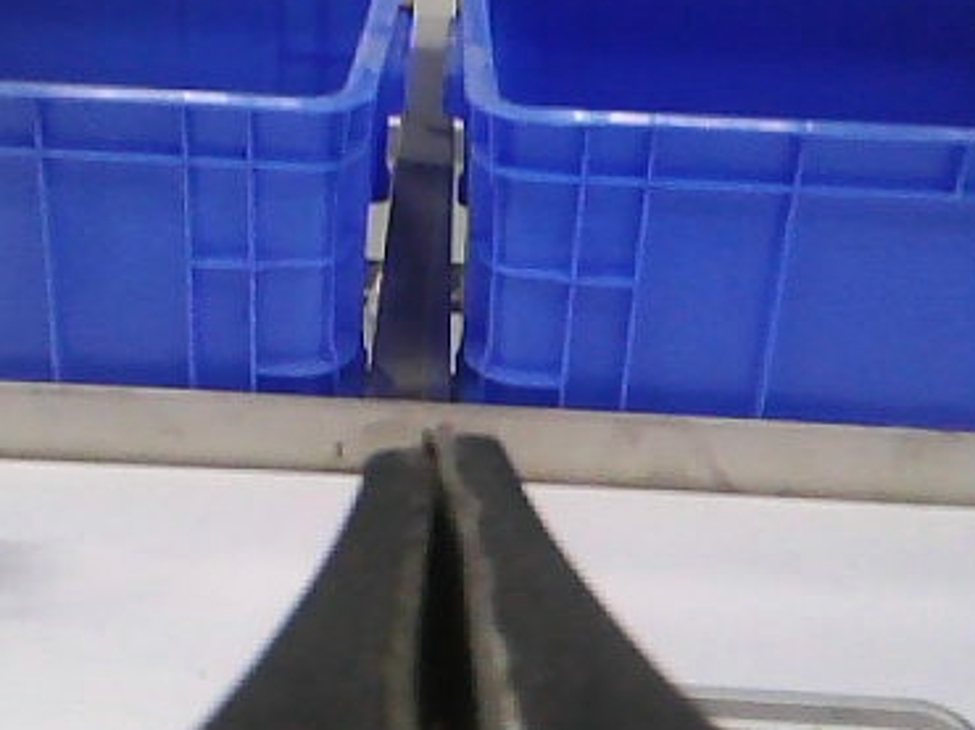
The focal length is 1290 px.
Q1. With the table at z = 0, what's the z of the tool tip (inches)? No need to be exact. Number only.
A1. 9

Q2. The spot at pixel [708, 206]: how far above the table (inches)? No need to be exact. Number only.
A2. 5

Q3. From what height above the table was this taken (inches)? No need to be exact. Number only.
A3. 11

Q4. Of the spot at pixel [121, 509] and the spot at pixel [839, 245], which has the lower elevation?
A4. spot at pixel [121, 509]

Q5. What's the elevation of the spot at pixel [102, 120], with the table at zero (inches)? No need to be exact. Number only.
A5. 6

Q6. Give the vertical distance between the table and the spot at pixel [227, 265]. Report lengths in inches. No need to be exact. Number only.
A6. 4

